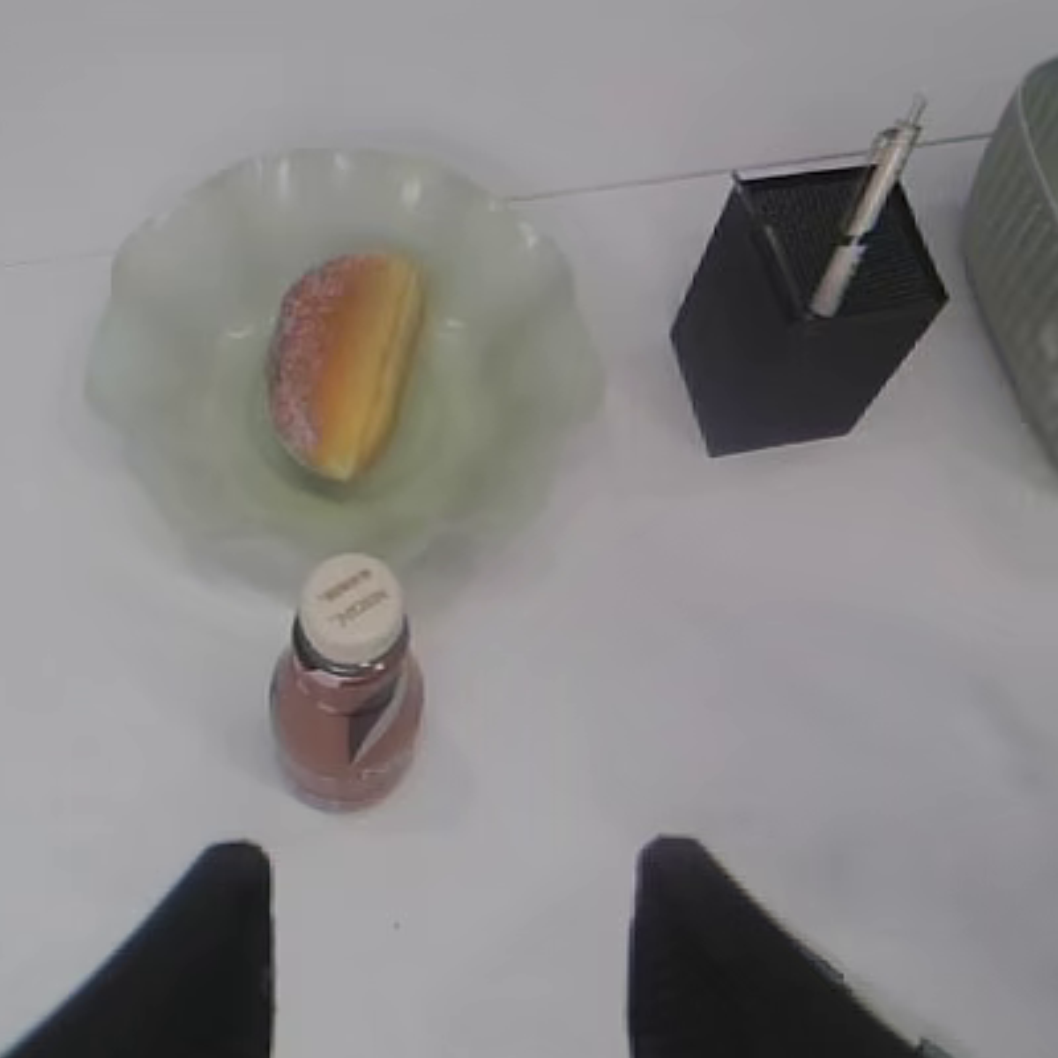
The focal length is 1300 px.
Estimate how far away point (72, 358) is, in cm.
60.9
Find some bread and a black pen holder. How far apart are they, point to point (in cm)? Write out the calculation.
Bread: pixel (342, 350), depth: about 54.9 cm
Black pen holder: pixel (778, 371), depth: about 54.5 cm
Difference across the image: about 18.3 cm
Depth difference = 54.9 - 54.5 = 0.4 cm
Distance = sqrt(difference across the image^2 + depth difference^2) = sqrt(18.3^2 + 0.4^2) = 18.3 cm
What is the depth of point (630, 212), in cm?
66.7
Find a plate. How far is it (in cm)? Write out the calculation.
Pixel: (509, 376)
Edges: (150, 489), (546, 239)
Apparent size = sqrt((546 - 150)^2 + (489 - 239)^2) = 468 px
Physical size: about 21.3 cm
Distance = focal length * physical size / apparent size = 1300 * 21.3 / 468 = 59.2 cm
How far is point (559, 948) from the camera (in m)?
0.52
